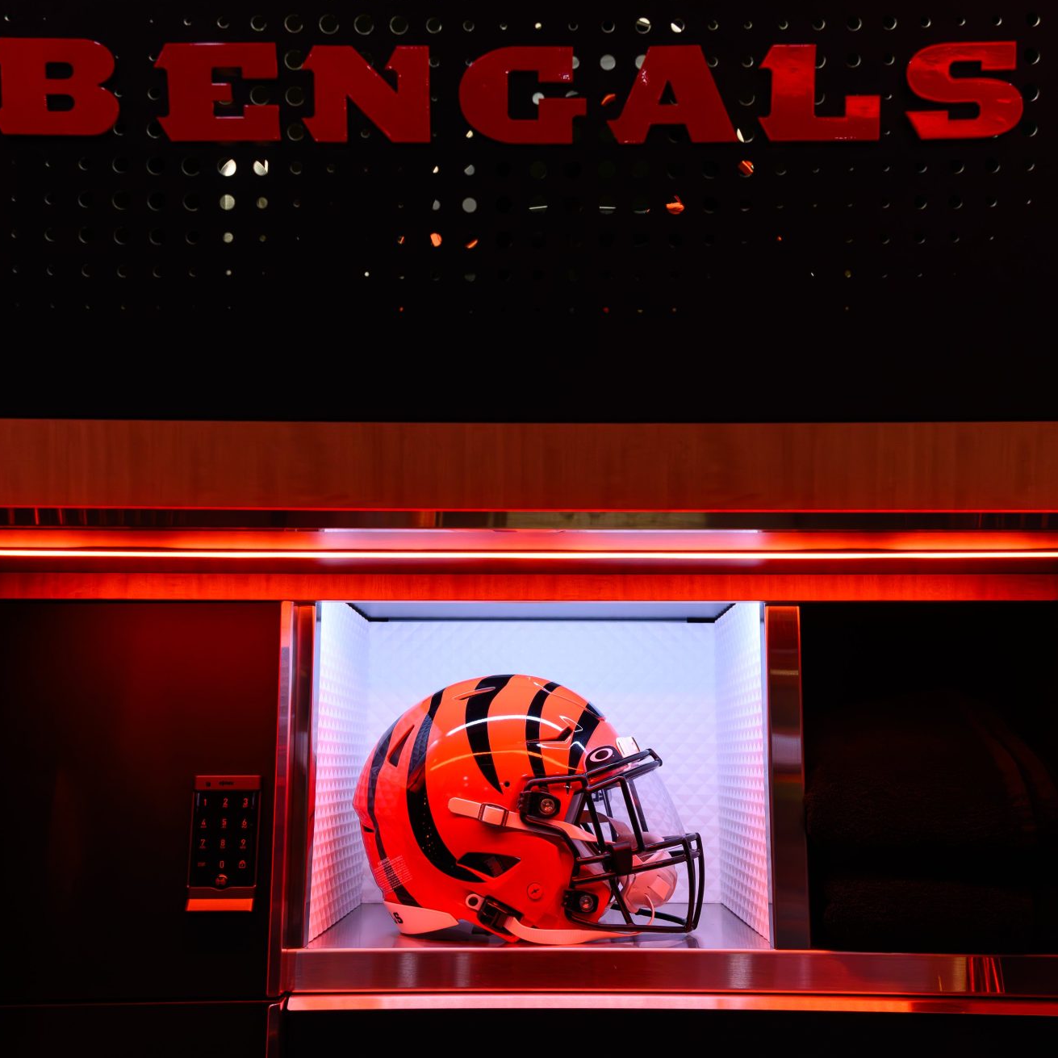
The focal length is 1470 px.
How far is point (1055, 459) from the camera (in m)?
1.161
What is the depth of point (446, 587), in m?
1.387
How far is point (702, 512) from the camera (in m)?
1.160
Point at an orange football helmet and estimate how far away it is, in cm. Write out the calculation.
Position in the image: (524, 819)
Opposite edges: (362, 767), (701, 874)
Span in pixels = √((701 - 362)² + (874 - 767)²) = 355 px
Physical span ≈ 32.5 cm
Distance from the camera = focal length × physical span / span in pixels = 1470 × 32.5 / 355 = 134.6 cm
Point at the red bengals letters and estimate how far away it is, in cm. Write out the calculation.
Position in the image: (488, 96)
Opposite edges: (4, 88), (1021, 96)
Span in pixels = √((1021 - 4)² + (96 - 88)²) = 1017 px
Physical span ≈ 81.3 cm
Distance from the camera = focal length × physical span / span in pixels = 1470 × 81.3 / 1017 = 117.5 cm
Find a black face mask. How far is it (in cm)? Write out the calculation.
Position in the image: (621, 843)
Opposite edges: (577, 774), (677, 934)
Span in pixels = √((677 - 577)² + (934 - 774)²) = 189 px
Physical span ≈ 17.3 cm
Distance from the camera = focal length × physical span / span in pixels = 1470 × 17.3 / 189 = 134.6 cm
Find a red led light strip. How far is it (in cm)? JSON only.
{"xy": [496, 556], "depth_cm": 131.0}
